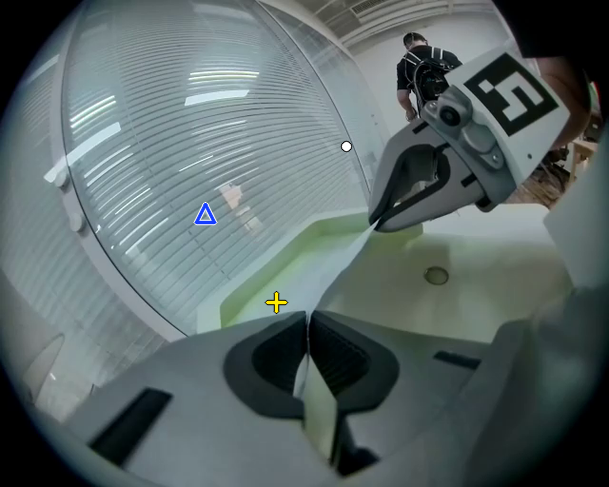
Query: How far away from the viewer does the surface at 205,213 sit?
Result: About 261 mm.
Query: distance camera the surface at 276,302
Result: About 212 mm.
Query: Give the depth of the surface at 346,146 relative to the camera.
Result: About 645 mm.
